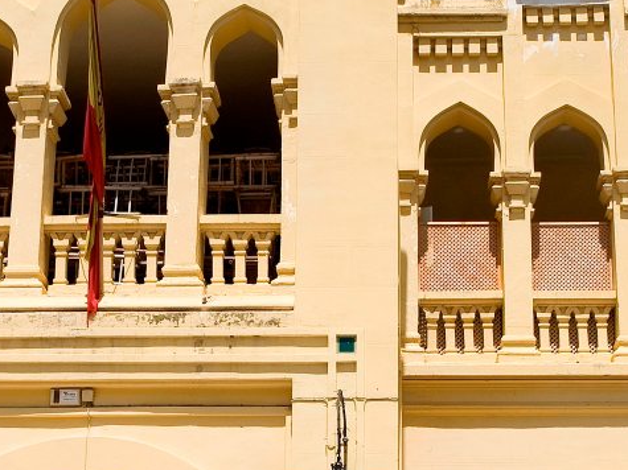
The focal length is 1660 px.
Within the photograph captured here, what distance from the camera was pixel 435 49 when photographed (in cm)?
1679

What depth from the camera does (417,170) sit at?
16423mm

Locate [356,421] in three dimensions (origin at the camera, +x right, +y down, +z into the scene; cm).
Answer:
(37, 163, 1446)

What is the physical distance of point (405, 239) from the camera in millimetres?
16278

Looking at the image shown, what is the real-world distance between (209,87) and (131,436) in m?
3.51

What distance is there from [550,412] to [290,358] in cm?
264

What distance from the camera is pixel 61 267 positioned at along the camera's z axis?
15.6 m

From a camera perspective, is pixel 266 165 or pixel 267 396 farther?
pixel 266 165

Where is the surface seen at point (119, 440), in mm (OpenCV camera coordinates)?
(-1727, 1829, 14679)

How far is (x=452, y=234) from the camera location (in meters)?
16.6

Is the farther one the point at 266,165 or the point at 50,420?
the point at 266,165

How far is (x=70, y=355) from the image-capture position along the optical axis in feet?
48.6

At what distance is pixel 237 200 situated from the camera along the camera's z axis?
58.7 feet

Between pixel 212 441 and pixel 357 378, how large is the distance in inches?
55.6

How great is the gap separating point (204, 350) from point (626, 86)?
507cm

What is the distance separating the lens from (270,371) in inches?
578

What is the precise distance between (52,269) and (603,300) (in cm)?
532

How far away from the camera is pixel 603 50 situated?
16.8 m

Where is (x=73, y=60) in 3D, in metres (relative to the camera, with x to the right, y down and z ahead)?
(-2.62, -1.91, 18.02)

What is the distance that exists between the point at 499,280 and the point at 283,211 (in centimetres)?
232
